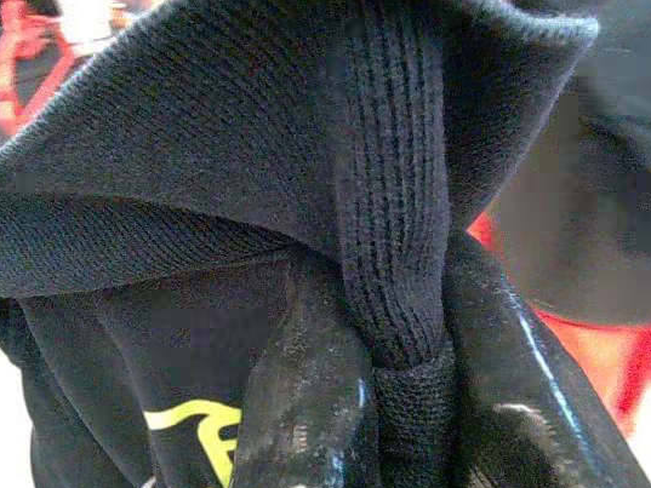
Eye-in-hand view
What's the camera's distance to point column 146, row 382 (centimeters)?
13.6
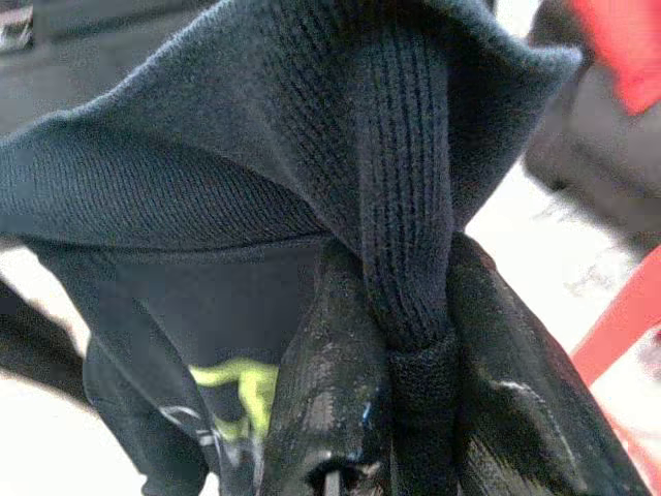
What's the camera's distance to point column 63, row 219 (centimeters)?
11.1
